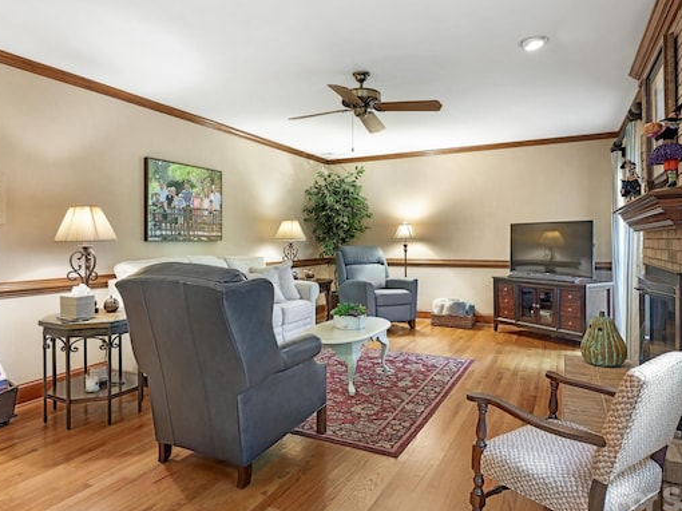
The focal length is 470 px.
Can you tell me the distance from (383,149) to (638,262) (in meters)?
3.54

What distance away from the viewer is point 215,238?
5.12 meters

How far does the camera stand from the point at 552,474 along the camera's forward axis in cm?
171

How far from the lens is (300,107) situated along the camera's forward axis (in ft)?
14.8

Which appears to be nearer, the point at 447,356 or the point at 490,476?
the point at 490,476

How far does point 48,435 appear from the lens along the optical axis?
9.30 feet

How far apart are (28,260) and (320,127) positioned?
319cm

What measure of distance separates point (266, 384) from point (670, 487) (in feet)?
5.96

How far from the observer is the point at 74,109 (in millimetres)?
3626

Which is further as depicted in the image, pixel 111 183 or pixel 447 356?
pixel 447 356

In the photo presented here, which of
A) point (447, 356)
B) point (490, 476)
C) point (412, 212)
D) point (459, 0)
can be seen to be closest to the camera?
point (490, 476)

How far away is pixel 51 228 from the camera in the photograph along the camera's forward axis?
349 centimetres

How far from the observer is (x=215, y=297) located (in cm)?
202

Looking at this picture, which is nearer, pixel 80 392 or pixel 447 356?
pixel 80 392

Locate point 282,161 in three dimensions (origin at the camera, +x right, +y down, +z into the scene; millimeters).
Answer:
(-798, -1285, 6331)

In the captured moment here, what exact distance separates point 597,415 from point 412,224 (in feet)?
14.6

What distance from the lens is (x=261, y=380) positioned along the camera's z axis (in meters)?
2.25

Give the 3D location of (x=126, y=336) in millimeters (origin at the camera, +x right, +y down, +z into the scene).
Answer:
(-1902, 714, 4096)

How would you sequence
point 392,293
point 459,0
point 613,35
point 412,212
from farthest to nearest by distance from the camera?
point 412,212 → point 392,293 → point 613,35 → point 459,0

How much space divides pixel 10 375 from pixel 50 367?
0.91ft

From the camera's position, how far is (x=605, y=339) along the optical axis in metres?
3.25

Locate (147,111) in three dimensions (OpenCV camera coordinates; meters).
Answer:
(-1.81, -1.35, 4.29)

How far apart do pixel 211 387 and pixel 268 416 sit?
33 cm
